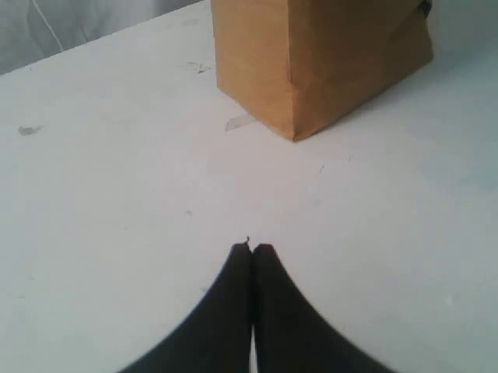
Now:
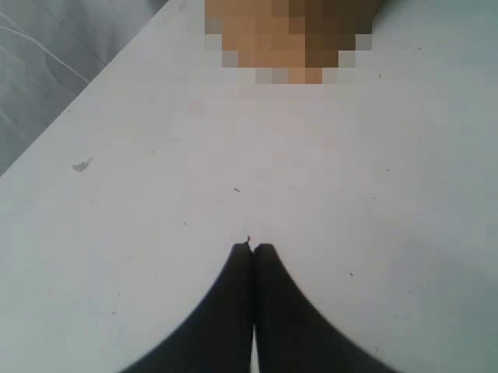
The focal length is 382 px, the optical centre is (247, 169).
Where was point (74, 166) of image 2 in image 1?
[20, 128]
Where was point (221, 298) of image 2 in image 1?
on the gripper
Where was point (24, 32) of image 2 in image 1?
out of view
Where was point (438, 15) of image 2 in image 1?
[414, 128]
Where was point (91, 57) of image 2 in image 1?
[76, 26]
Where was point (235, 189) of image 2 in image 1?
[189, 213]
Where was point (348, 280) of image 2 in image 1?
hidden
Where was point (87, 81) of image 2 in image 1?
[61, 48]
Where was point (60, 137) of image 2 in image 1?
[12, 92]
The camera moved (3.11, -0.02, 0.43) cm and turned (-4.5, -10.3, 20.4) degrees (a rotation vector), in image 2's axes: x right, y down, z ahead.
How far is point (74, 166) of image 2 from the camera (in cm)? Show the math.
In image 1: (20, 128)
Lens distortion: small
Without the rotation = (20, 128) rotated by (4.5, 10.3, -20.4) degrees = (98, 167)
Shift in x = 98 - 74 = 24 px
Pixels from centre = 98 - 247 = -149 px
Depth = (focal length * move right - pixels from centre * move ahead) / shift = (382 * 3.11 - (-149) * 0.43) / 24 = (1188.02 - (-64.07)) / 24 = 1252.09 / 24 = 52.2 cm
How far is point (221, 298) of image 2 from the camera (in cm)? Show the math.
In image 1: it moves with the camera, so can't triangulate
Depth ≈ 8.4 cm
